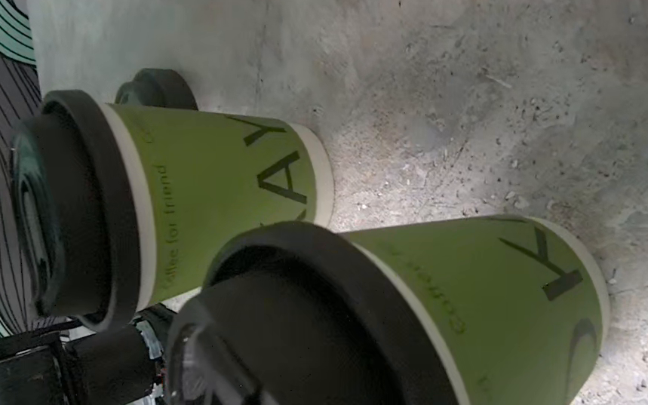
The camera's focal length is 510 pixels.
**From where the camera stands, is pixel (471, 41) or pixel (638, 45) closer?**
Pixel (638, 45).

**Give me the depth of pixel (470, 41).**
About 0.189 metres.

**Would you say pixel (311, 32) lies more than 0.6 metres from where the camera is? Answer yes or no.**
No.

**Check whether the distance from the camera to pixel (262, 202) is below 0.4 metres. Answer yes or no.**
Yes.

